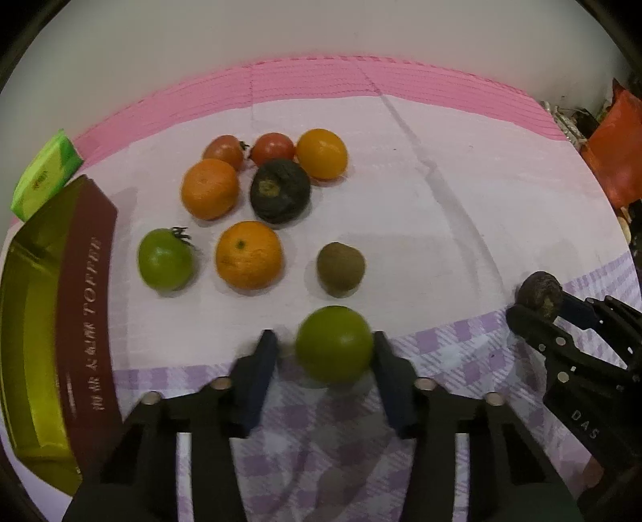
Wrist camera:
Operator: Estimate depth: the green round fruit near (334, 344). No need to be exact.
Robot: Roughly 0.10 metres
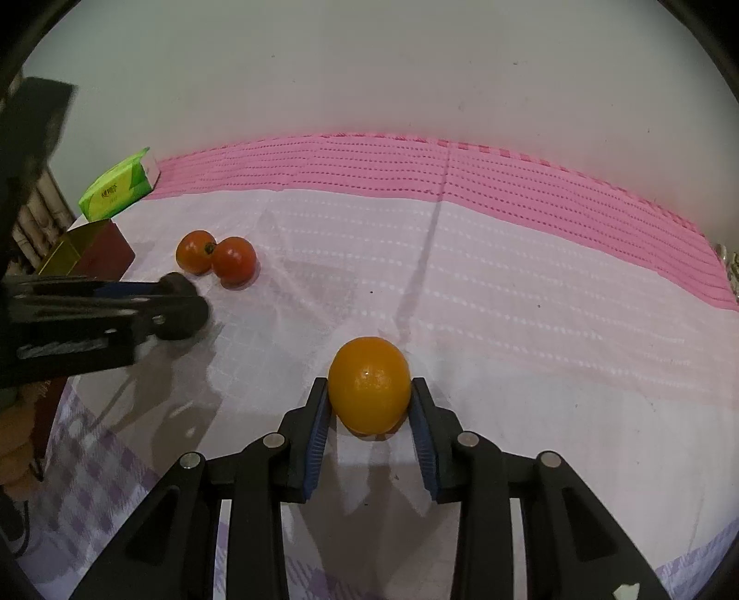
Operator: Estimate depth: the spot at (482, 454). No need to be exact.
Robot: Roughly 0.07 metres
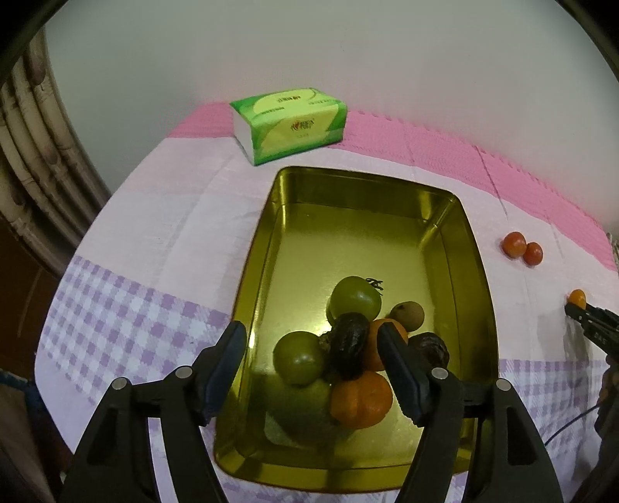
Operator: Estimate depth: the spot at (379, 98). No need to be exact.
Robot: Roughly 0.34 metres
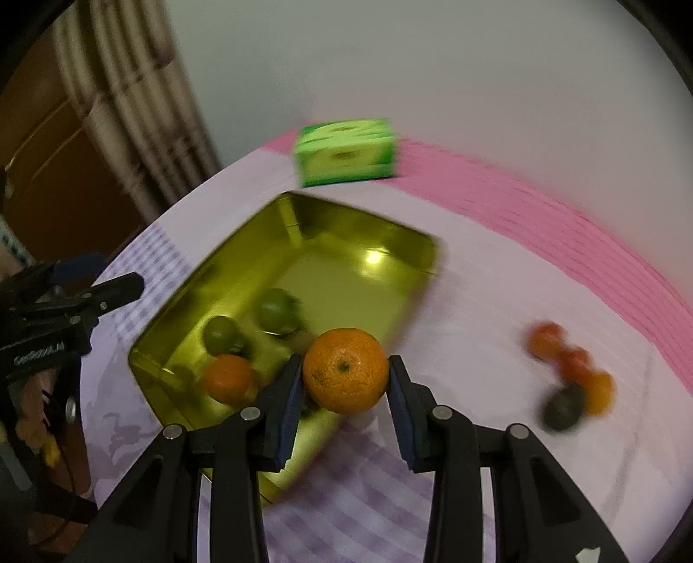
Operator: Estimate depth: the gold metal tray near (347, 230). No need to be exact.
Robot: Roughly 0.26 metres
